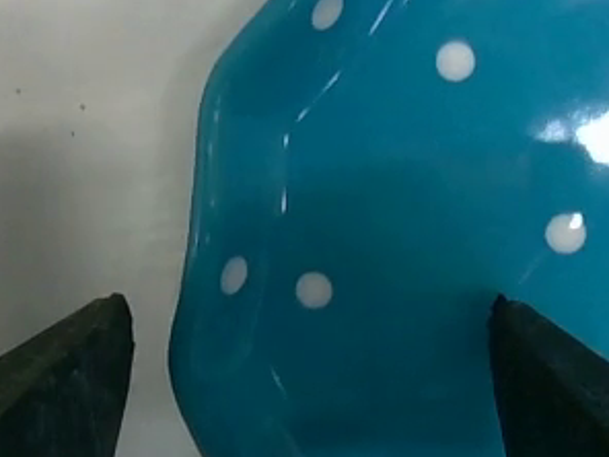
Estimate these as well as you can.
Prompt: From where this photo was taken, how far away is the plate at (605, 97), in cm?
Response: That's 13.6 cm.

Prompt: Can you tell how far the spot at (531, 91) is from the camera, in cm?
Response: I'd estimate 13.8 cm.

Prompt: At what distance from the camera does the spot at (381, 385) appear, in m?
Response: About 0.153 m.

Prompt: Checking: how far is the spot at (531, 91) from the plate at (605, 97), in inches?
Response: The distance is about 0.5 in.

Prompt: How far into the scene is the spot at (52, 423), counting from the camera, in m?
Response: 0.112 m.

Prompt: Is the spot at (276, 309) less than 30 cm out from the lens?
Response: Yes

